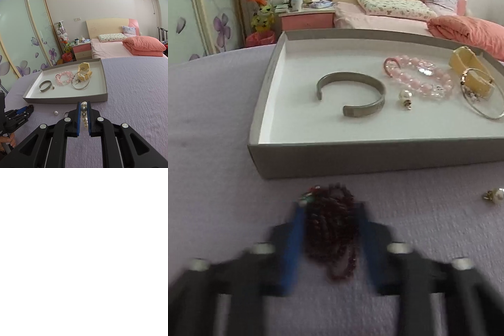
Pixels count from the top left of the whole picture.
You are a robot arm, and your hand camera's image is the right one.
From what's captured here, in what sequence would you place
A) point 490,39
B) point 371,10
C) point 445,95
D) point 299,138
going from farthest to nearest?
point 371,10 → point 490,39 → point 445,95 → point 299,138

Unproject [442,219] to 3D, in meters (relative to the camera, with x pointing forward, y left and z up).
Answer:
(0.128, -0.071, -0.035)

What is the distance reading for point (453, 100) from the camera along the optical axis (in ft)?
0.67

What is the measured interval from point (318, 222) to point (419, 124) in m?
0.12

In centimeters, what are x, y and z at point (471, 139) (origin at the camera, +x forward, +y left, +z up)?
(12.4, -9.2, 1.8)

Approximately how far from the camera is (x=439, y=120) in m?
0.18

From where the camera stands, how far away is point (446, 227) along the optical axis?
4.90 inches

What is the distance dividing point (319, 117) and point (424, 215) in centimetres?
11.5

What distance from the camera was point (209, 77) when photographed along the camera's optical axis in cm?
23.1

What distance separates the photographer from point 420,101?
0.20 m

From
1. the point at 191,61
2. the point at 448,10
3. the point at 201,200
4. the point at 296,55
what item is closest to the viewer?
the point at 201,200

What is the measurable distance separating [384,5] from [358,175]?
175.8 centimetres

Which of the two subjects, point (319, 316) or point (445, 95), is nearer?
point (319, 316)

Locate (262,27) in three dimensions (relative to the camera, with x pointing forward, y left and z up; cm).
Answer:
(153.7, 65.3, 125.9)

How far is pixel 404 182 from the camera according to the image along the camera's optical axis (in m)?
0.14

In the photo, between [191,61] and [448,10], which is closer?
[191,61]

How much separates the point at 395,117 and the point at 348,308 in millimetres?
155

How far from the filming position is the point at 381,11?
1313 millimetres

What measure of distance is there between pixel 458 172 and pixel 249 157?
0.16 meters

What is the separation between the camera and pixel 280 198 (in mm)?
135

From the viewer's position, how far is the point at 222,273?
7.1 centimetres

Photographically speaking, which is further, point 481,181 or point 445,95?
point 445,95

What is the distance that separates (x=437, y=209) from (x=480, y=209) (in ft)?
0.13
